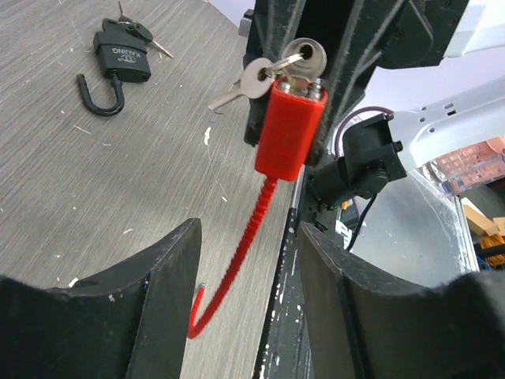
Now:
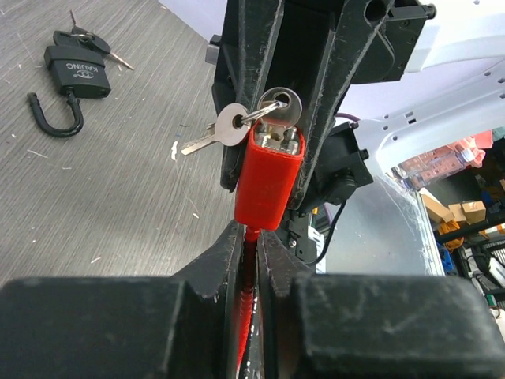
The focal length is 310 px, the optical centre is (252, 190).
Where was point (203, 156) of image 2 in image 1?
[235, 143]
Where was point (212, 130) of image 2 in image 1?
[238, 85]
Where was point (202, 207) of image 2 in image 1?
[231, 191]
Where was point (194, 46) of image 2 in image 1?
[232, 38]
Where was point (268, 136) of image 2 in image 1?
[291, 86]
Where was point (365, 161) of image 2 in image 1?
[399, 153]
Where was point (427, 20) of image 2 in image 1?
[470, 1]
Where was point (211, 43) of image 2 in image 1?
[244, 16]
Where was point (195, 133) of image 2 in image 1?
[228, 121]
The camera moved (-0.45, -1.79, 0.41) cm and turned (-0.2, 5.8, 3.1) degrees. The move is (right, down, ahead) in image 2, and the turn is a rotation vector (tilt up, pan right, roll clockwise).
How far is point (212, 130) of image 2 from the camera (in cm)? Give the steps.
Same point in image 1: (238, 85)
Lens distortion: small
With the camera's turn undone = (238, 85) rotated by (0.2, -5.8, -3.1) degrees = (200, 84)
Disparity in y = 84 - 130 = -46 px
Pixels from centre = 84 - 190 = -106 px
Depth = (focal length * move down - pixels from centre * move ahead) / disparity = (310 * (-1.79) - (-106) * 0.41) / (-46) = (-554.9 - (-43.46)) / (-46) = -511.44 / (-46) = 11.1 cm
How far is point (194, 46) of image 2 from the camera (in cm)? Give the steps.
Same point in image 1: (232, 38)
Lens distortion: small
With the camera's turn undone = (232, 38) rotated by (0.2, -5.8, -3.1) degrees = (192, 37)
Disparity in y = 37 - 46 = -9 px, too small to triangulate
Depth ≈ 53.3 cm
